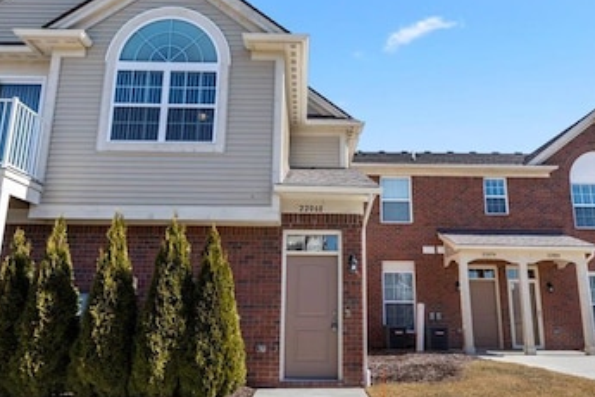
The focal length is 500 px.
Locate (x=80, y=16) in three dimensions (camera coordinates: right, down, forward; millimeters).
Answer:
(-4221, -3559, 9700)

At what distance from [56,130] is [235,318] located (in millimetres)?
4936

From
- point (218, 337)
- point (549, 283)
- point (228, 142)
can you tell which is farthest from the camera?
point (549, 283)

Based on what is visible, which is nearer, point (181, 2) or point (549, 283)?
point (181, 2)

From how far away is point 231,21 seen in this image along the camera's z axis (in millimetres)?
9715

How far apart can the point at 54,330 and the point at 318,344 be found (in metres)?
4.53

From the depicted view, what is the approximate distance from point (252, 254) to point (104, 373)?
10.3ft

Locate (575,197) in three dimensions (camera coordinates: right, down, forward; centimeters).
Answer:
(1019, -5, 1778)

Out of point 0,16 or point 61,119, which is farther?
point 0,16

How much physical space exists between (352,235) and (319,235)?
0.65 metres

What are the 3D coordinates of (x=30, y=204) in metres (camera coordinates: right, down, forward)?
(-4.87, 0.09, 9.27)

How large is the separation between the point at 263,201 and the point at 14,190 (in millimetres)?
4141

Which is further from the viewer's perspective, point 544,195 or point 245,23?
point 544,195

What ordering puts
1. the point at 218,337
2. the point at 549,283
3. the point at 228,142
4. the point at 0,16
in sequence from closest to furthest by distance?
the point at 218,337 < the point at 228,142 < the point at 0,16 < the point at 549,283

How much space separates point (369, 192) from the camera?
934 centimetres

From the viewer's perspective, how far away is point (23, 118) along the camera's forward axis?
29.6 ft

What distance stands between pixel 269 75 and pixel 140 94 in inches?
98.7

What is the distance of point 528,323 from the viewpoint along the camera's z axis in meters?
15.4

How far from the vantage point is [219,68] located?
31.4 ft

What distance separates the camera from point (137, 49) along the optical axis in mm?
9742

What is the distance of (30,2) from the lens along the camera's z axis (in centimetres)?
1135

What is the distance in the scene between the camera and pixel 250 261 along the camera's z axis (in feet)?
31.1

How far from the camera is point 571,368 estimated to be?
40.0 feet
